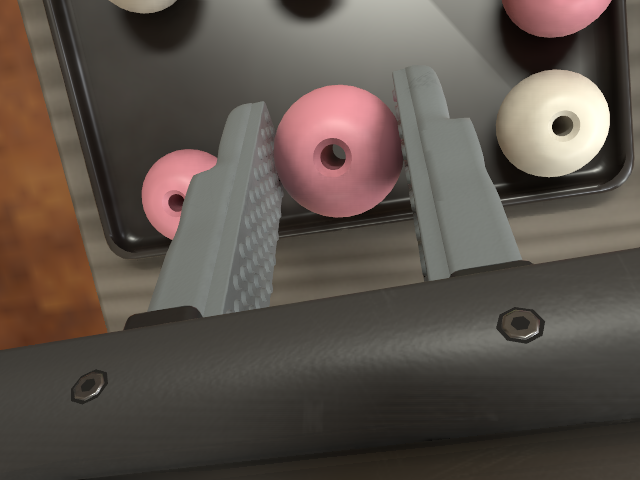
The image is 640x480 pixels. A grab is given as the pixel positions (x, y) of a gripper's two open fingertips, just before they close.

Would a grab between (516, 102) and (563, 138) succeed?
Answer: No

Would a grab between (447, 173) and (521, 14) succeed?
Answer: No

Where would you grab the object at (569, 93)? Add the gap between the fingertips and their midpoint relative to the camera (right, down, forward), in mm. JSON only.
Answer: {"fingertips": [[503, 194], [579, 36]], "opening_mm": 54, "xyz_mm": [72, -40, 185]}

